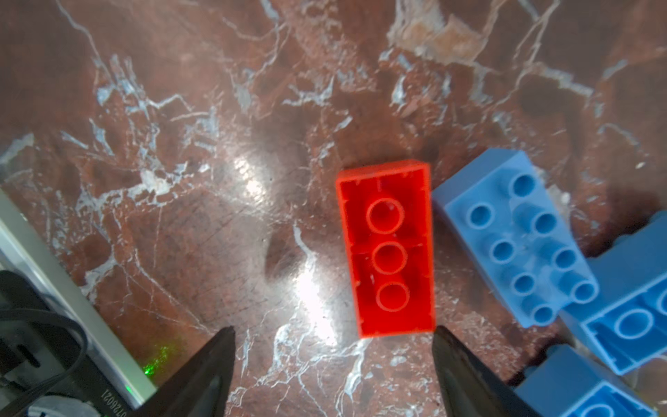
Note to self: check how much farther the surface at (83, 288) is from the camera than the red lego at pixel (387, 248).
32 millimetres

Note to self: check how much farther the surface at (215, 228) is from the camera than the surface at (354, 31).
25 millimetres

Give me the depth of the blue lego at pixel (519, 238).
89 millimetres

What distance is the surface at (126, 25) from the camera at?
93 millimetres

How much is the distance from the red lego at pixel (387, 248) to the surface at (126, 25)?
134 millimetres

